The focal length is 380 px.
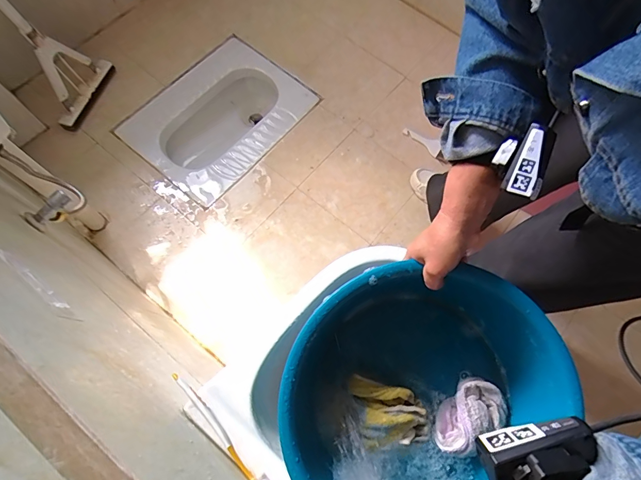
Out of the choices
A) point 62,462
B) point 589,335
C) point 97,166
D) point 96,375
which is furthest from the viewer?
point 97,166

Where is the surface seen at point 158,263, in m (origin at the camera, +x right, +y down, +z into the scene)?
(-0.485, 0.073, 1.164)

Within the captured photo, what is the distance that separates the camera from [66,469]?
232 millimetres

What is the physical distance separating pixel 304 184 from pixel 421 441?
90.6 cm

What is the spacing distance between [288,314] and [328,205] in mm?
368

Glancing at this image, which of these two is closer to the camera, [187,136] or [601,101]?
[601,101]

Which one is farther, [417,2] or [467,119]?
[417,2]

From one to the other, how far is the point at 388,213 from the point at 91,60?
109.5cm

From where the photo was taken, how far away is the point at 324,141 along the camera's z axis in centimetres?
132.6

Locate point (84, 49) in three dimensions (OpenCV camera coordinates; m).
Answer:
(-0.756, -0.612, 1.270)

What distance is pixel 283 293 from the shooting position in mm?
1148

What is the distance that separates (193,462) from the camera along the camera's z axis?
37.0 cm

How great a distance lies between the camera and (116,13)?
1577mm

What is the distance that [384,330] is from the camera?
21.82 inches

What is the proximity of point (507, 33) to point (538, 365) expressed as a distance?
0.39 metres

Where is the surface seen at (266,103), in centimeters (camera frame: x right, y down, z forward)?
(-21.2, -54.0, 153.8)

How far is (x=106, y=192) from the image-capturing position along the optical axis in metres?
1.23

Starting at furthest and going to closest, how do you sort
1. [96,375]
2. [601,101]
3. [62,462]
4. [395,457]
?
[395,457], [96,375], [601,101], [62,462]

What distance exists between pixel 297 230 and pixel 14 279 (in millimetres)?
820

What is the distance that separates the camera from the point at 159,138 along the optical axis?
1321mm

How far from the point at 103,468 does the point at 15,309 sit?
20.4 cm

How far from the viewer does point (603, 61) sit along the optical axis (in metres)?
0.23

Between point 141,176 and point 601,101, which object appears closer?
point 601,101
